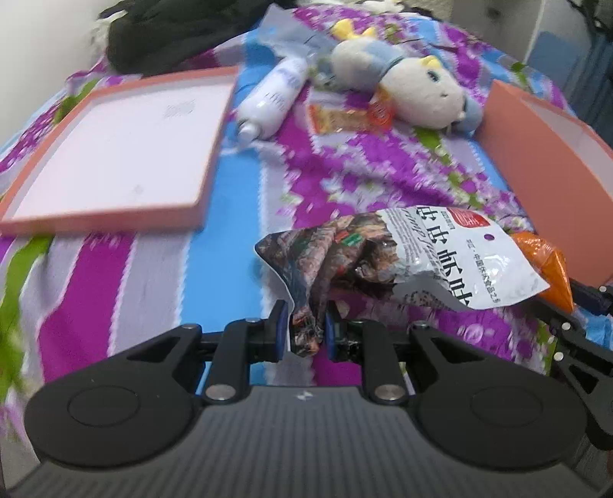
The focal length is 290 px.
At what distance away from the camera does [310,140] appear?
1.126 feet

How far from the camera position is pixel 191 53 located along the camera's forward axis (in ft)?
1.487

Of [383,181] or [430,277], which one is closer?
[430,277]

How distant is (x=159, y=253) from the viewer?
0.223 meters

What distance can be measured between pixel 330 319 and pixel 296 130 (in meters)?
0.298

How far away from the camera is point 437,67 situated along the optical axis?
0.334 metres

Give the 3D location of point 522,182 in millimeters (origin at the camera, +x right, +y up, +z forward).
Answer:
(296, 78, 303)

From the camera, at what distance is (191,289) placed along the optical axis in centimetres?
20.5

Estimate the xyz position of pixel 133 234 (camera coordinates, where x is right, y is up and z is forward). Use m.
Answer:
(-0.162, 0.006, 0.234)

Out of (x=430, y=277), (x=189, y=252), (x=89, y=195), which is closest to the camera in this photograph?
(x=430, y=277)

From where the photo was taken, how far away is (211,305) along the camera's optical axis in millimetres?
198

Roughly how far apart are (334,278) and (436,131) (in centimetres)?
36.9

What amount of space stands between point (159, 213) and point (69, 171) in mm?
225

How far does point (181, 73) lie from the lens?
41.7 cm

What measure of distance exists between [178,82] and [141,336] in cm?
44.8

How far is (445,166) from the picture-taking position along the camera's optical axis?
0.342 meters

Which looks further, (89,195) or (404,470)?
(89,195)

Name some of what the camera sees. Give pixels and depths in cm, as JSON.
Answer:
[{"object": "grey-white snack bag", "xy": [421, 256], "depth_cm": 13.9}, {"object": "shallow pink lid", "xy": [114, 145], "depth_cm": 32.2}]
